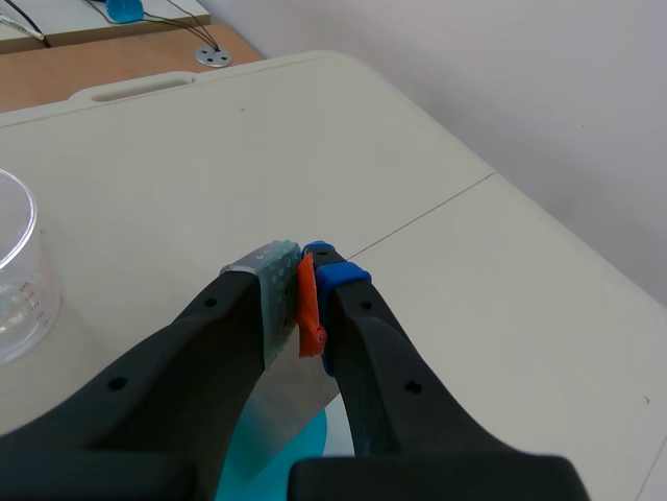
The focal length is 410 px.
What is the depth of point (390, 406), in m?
0.062
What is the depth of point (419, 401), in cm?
6.3
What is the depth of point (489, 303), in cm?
33.9
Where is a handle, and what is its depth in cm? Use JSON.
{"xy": [132, 88], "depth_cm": 40.5}
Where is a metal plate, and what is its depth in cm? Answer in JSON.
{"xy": [214, 57], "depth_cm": 82.7}
